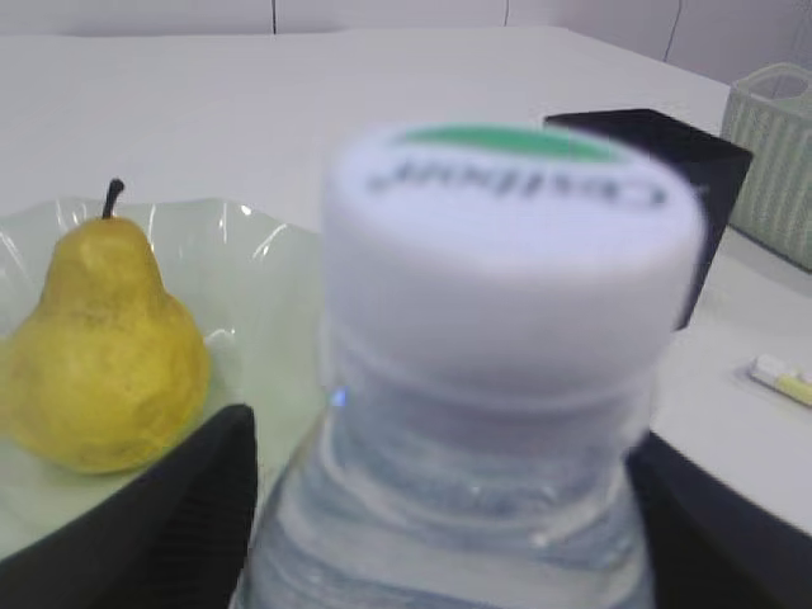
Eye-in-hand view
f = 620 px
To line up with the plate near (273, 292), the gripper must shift left.
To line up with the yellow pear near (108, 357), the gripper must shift left.
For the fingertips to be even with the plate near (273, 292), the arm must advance 18 cm.
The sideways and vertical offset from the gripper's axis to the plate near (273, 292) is 7 cm to the left and 4 cm down.
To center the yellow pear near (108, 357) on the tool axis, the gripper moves 10 cm to the left and 3 cm down.
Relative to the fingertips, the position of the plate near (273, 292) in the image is higher.
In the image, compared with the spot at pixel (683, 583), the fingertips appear higher.
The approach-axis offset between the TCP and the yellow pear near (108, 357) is 9 cm.
